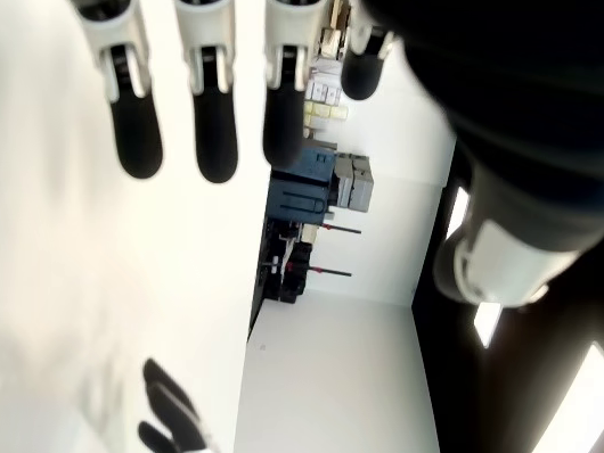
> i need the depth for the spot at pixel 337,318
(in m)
approx. 4.843 m
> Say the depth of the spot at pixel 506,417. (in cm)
approx. 301.0 cm
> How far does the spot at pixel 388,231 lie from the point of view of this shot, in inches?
approx. 193.9 in
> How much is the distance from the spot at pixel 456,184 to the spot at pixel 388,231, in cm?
approx. 87.0 cm
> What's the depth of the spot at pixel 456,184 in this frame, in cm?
approx. 464.8 cm
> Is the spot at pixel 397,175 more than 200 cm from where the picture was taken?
yep
